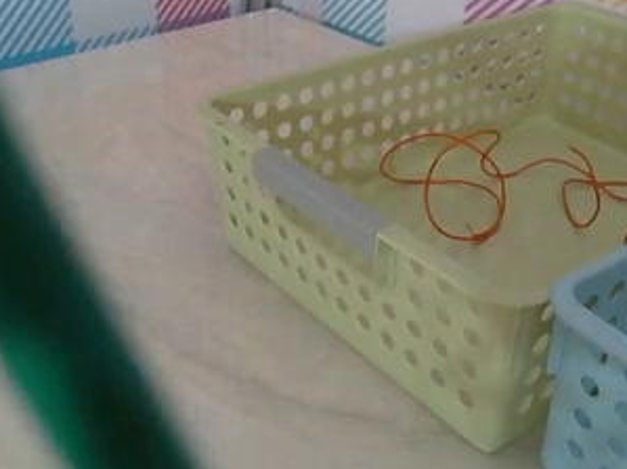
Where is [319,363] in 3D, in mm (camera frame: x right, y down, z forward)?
(3, 57, 363)

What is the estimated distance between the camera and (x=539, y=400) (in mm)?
314

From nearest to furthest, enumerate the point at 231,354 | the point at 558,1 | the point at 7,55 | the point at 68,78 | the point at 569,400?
the point at 569,400
the point at 231,354
the point at 558,1
the point at 68,78
the point at 7,55

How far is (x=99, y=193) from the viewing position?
485 mm

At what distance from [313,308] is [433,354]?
8.2cm

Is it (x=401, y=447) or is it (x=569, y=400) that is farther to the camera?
(x=401, y=447)

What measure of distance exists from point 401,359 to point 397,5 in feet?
1.501

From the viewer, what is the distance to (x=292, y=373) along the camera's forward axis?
358 mm

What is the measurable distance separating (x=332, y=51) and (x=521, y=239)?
310mm

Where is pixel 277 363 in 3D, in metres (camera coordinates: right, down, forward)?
(-0.016, 0.057, 0.363)

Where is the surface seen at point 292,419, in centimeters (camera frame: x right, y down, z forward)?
(-0.8, 7.5, 33.5)

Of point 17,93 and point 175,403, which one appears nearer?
point 175,403

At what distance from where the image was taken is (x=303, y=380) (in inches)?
13.94

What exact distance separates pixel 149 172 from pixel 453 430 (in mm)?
264

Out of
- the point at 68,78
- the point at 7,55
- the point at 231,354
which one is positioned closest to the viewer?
the point at 231,354

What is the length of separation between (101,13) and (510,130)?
15.83 inches

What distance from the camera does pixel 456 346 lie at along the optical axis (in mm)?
304

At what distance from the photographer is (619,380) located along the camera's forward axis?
25.7 centimetres

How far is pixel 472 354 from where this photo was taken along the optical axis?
11.73 inches

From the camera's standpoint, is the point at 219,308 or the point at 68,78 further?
the point at 68,78

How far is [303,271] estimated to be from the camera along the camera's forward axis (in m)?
0.379

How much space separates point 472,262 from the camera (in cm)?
42.5

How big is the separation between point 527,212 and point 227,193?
6.87 inches
